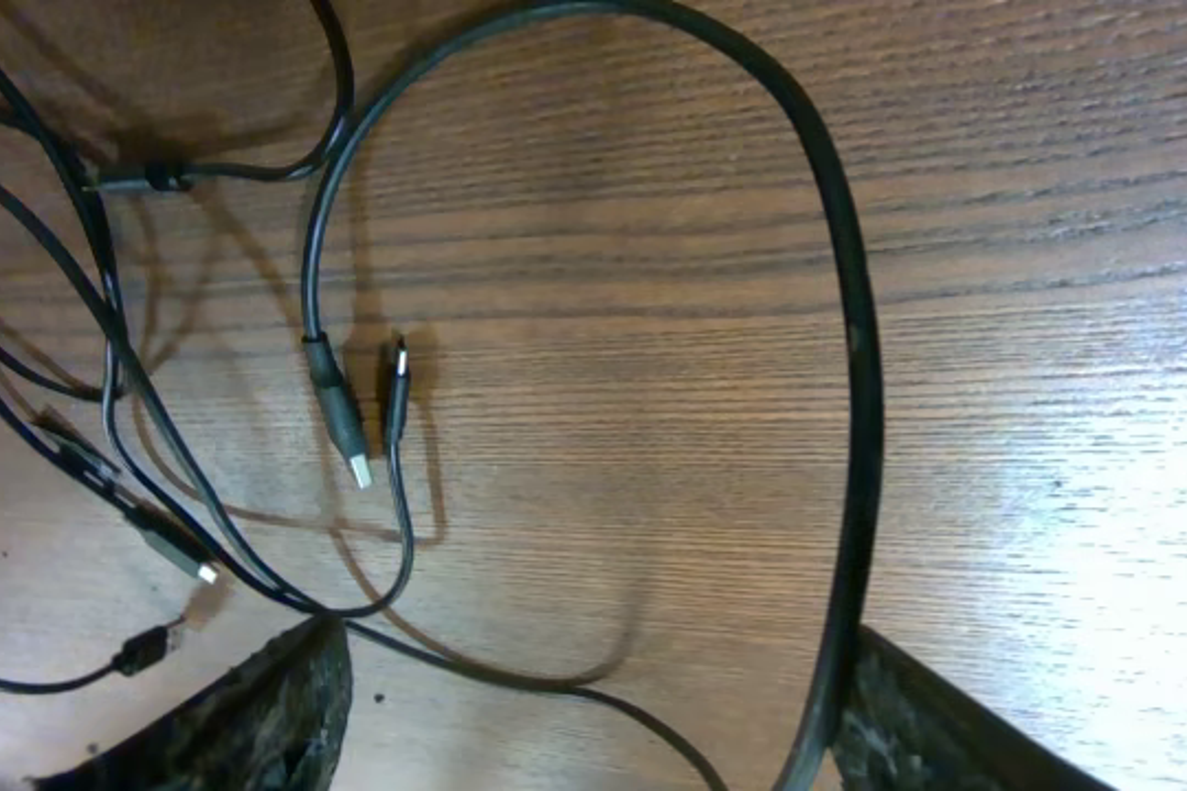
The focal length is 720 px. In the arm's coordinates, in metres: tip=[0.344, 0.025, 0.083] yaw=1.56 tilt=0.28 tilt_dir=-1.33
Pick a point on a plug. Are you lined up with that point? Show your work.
Plug: at (330, 385)
Where the gripper would land: (699, 364)
Gap right in the image ~ -0.100 m
Gap up in the image ~ -0.016 m
Image right, in the arm's axes = (cos(yaw), sin(yaw)) = (cos(1.56), sin(1.56)) = (0.011, 1.000)
Image up, in the arm's axes = (-sin(yaw), cos(yaw)) = (-1.000, 0.011)
Move = gap right * image right + gap up * image up = -0.100 * (0.011, 1.000) + (-0.016) * (-1.000, 0.011) = (0.015, -0.100) m
Target = tip + move = (0.344, 0.025) + (0.015, -0.100) = (0.359, -0.075) m
Length of the move = sqrt(0.015**2 + (-0.100)**2) = 0.101 m
Lined up (within 0.02 m)? 0.101 >= 0.02, so no
